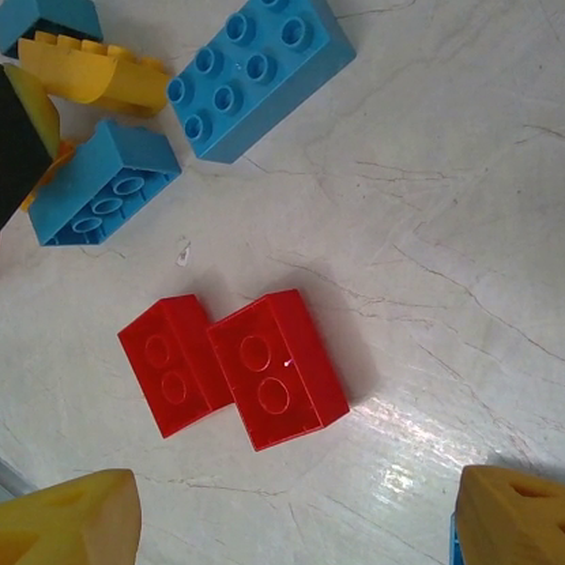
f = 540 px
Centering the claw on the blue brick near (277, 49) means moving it 6 millimetres left and 68 millimetres up.
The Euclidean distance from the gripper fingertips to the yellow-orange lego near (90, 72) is 180 millimetres.
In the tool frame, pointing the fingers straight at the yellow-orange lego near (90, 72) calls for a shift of 77 millimetres left and 59 millimetres up.
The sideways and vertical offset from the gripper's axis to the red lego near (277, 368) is 6 millimetres left and 30 millimetres down.
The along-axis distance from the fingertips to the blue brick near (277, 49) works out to 122 millimetres.
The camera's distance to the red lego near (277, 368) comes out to 183 millimetres.
